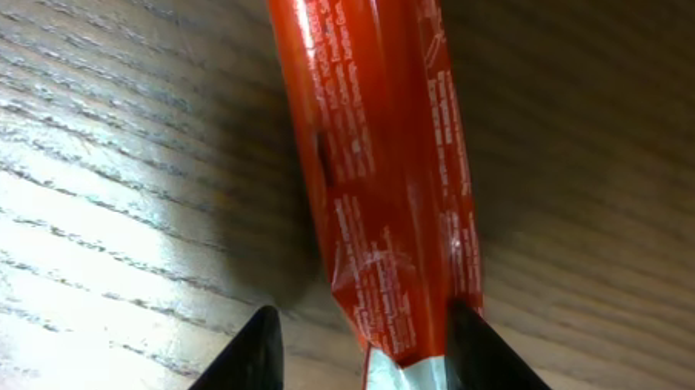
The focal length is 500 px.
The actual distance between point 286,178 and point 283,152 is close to 0.5 cm.
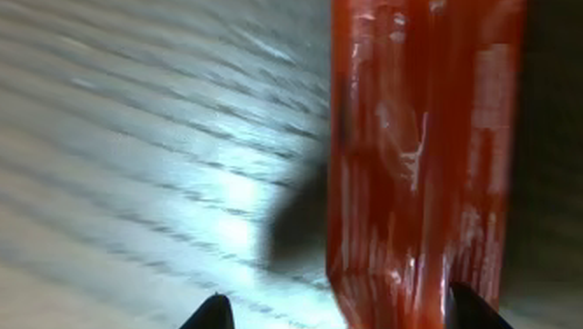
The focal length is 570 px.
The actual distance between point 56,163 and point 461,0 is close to 8.0 cm.
